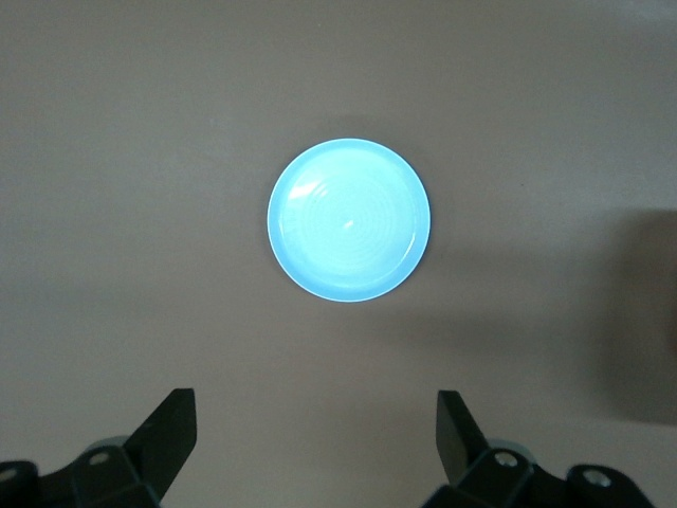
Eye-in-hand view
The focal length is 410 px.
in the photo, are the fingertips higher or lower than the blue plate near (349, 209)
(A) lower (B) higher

A

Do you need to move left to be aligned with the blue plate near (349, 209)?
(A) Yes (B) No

B

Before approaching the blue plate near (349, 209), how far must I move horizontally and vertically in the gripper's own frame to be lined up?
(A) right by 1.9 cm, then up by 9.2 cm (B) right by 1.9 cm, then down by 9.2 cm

A

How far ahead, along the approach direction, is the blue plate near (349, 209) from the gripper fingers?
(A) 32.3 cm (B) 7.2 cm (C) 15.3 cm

A

